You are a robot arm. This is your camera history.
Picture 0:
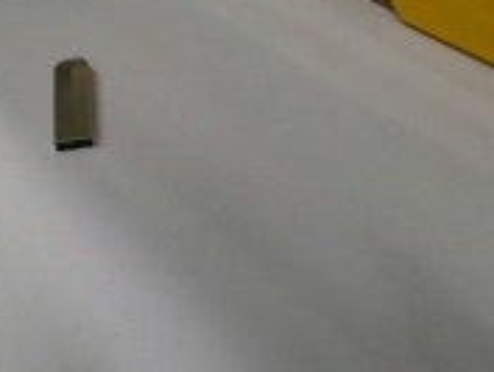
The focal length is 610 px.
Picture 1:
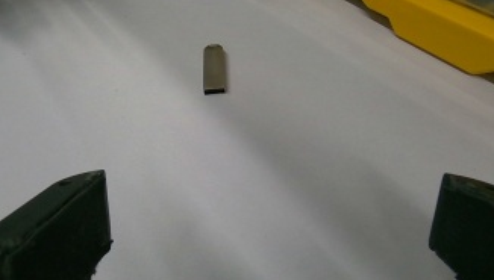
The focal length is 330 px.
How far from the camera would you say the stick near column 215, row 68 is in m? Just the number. 0.195
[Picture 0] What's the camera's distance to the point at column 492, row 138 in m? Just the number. 0.187
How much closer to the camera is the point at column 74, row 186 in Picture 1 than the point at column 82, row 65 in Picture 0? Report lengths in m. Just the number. 0.132
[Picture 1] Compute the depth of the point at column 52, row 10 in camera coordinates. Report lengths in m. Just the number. 0.249
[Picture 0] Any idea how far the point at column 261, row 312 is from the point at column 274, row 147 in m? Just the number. 0.054
